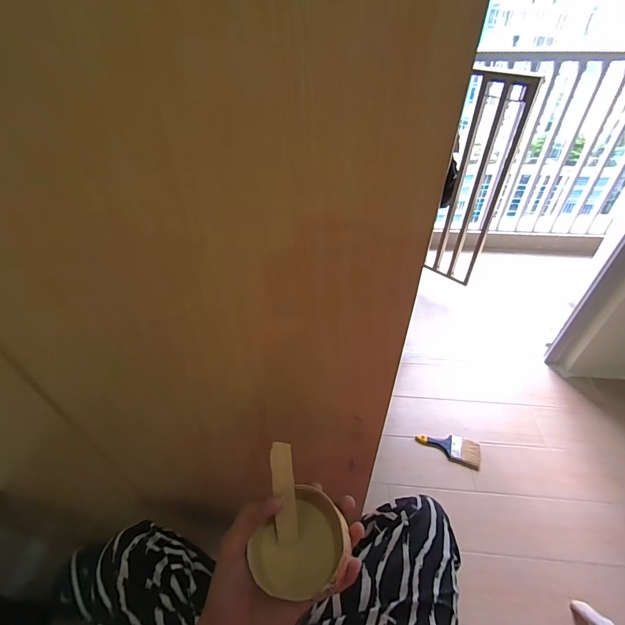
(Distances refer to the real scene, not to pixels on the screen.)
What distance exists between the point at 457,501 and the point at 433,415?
0.330m

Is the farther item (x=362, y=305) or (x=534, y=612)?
(x=534, y=612)

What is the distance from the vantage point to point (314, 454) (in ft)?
1.548

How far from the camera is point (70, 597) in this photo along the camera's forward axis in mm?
927

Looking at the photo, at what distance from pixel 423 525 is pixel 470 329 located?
149.5 centimetres

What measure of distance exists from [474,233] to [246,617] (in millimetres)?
1891

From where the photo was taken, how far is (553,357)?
1.609 metres

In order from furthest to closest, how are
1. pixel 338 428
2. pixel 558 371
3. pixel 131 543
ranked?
pixel 558 371 > pixel 131 543 > pixel 338 428

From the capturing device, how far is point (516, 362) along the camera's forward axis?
1702 mm

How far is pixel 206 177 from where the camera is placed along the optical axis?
0.713 meters

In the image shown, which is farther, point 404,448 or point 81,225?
point 404,448

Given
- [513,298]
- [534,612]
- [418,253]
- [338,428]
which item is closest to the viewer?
[418,253]

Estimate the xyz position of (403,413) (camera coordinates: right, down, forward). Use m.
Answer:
(0.392, 0.435, 1.526)

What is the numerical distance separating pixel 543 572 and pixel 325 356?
1271mm

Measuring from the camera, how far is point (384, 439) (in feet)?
4.612

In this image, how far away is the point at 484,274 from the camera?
1.922m

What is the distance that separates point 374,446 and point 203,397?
42.1cm

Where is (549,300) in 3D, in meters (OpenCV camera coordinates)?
(1.197, -0.062, 1.791)

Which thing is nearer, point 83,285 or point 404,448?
point 83,285

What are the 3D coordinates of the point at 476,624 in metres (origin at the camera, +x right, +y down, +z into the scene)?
(0.507, 0.964, 1.095)

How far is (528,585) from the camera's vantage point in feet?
3.569

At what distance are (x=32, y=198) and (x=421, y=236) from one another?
1.648ft

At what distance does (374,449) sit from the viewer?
1.424 feet
